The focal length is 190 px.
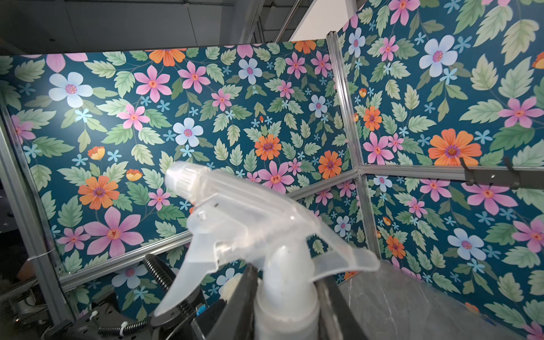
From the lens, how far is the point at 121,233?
21.82 inches

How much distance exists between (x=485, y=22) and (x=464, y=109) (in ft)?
0.56

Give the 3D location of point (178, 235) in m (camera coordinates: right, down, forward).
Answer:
(-0.322, 0.202, 0.596)

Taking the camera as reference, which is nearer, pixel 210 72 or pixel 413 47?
pixel 413 47

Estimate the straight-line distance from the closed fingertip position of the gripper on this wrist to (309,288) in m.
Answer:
0.02

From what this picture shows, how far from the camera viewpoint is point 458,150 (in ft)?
1.66

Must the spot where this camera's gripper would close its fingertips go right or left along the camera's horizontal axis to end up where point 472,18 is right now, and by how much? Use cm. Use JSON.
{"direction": "right", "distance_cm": 42.0}

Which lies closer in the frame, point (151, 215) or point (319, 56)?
point (151, 215)

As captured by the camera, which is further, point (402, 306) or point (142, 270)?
point (402, 306)

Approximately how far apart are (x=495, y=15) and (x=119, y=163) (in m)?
0.96

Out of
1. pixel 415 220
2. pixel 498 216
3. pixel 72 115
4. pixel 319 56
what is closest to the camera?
pixel 498 216

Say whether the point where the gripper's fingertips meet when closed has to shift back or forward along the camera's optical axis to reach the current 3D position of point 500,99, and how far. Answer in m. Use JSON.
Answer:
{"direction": "forward", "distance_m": 0.313}

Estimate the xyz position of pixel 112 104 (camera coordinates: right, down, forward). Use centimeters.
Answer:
(-48.9, -16.5, 55.2)

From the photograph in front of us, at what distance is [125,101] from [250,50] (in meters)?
0.44

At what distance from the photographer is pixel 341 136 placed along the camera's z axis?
84.7cm

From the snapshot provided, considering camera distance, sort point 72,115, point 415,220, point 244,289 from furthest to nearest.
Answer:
point 415,220 → point 72,115 → point 244,289

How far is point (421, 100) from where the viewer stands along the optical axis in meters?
0.56

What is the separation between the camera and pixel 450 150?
0.52 m

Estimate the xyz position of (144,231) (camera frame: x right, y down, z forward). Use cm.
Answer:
(-41.2, 18.4, 57.5)

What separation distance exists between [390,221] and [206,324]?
2.508 feet

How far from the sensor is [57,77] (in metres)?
0.51

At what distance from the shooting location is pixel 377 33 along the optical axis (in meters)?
0.64

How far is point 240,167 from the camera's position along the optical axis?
0.68 meters

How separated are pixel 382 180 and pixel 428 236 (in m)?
0.23

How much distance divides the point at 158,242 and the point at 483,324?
0.94 metres

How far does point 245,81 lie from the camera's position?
698 millimetres

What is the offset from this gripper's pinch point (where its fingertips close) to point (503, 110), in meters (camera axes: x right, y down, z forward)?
(0.477, -0.161, 0.313)
